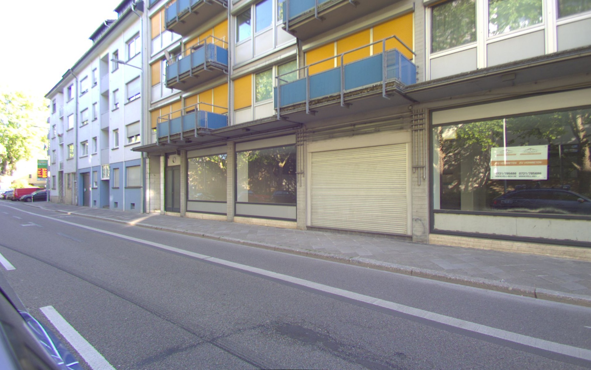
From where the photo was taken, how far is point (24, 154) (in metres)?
73.3

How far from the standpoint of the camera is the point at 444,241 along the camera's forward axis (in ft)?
24.9

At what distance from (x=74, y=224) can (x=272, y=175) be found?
36.2 ft

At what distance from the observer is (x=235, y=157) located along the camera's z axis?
1313 cm

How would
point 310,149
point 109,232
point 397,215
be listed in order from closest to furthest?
1. point 397,215
2. point 310,149
3. point 109,232

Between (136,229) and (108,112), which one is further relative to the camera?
(108,112)

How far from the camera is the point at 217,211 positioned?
14.0 meters

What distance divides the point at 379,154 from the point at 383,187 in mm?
933

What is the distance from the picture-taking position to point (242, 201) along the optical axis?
1342cm

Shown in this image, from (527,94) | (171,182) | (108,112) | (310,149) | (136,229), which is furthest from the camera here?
(108,112)

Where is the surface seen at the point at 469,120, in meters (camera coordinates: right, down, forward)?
(4.20, -1.45, 7.22)

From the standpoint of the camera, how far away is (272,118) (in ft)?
33.5

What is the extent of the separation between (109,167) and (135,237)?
50.5 ft

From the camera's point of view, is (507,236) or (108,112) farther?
(108,112)

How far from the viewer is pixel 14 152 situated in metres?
79.2

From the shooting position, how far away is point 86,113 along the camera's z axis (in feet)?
90.3

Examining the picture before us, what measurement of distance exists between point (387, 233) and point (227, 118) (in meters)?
8.35

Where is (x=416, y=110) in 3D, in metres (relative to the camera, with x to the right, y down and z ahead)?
(3.25, -1.86, 7.98)

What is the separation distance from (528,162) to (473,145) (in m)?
5.55

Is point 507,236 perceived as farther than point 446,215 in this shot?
No

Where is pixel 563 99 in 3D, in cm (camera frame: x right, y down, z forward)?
(545, -164, 614)

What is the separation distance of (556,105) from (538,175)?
140 cm

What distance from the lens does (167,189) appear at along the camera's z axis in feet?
56.1
